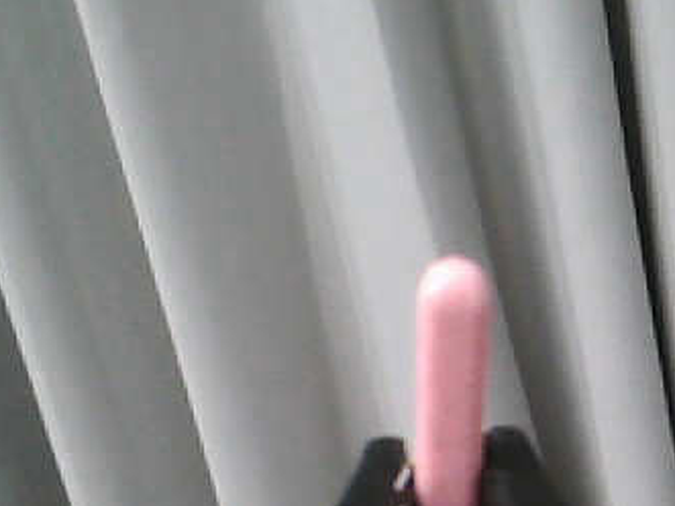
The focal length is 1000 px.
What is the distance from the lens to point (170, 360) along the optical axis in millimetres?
592

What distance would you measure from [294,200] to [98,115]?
11.5 cm

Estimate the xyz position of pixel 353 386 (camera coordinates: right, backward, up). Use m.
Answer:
(0.009, -0.558, -0.074)

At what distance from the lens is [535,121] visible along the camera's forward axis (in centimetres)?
45.9

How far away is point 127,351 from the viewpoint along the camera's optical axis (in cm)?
58.7

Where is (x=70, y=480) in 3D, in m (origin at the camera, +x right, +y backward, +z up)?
(-0.148, -0.588, -0.127)

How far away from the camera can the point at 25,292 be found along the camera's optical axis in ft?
1.853

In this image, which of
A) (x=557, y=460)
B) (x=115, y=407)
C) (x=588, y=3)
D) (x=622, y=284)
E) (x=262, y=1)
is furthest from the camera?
(x=115, y=407)

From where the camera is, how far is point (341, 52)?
1.566ft

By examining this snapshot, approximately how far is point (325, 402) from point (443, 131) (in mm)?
178

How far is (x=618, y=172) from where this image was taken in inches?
17.87

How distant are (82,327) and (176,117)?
0.140 metres

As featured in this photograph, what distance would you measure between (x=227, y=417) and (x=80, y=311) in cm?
10.4

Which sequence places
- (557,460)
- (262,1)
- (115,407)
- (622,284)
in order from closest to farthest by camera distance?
1. (622,284)
2. (262,1)
3. (557,460)
4. (115,407)

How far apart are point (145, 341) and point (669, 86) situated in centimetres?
32.4

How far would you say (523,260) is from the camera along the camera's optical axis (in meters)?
0.497

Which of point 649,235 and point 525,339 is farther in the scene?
point 525,339

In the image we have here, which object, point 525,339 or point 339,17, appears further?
point 525,339

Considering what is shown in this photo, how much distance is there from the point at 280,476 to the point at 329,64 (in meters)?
0.227

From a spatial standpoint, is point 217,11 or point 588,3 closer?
point 588,3

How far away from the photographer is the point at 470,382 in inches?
3.88

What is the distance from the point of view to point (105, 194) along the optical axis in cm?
56.8

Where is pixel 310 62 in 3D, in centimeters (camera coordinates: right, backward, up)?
(-1.3, -49.3, 9.3)
